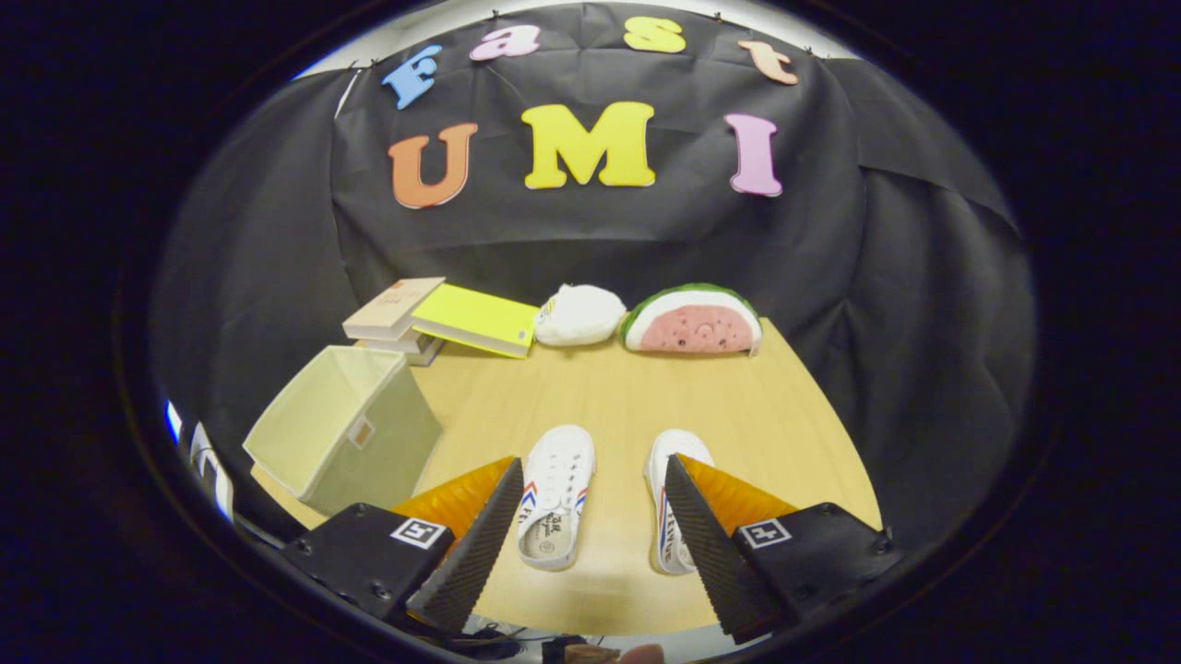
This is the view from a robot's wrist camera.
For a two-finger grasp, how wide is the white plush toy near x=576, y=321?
~18.0 cm
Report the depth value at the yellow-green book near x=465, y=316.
~58.0 cm
